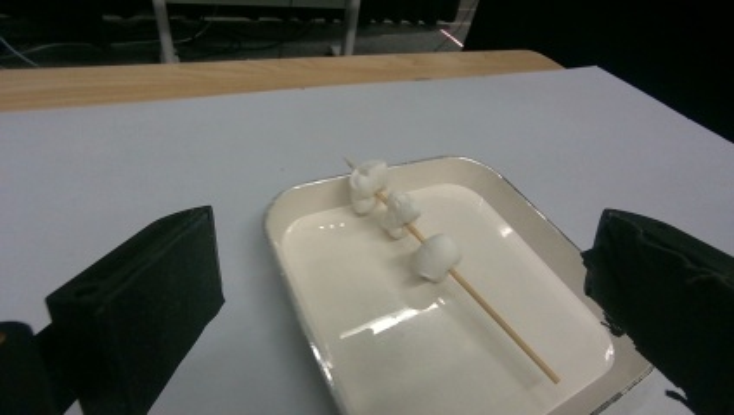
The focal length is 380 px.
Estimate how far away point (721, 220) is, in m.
0.279
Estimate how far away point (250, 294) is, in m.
0.170
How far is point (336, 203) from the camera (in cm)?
21.4
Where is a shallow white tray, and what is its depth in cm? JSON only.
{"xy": [416, 357], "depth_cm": 16.1}
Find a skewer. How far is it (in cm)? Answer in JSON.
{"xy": [414, 232], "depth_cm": 19.7}
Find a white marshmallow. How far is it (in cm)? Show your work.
Location: (437, 256)
Opposite edges: (421, 274), (451, 241)
Apparent size = √((451 − 421)² + (274 − 241)²) = 45 px
Physical size ≈ 2.2 cm
Depth = focal length × physical size ÷ apparent size = 380 × 2.2 ÷ 45 = 18.6 cm
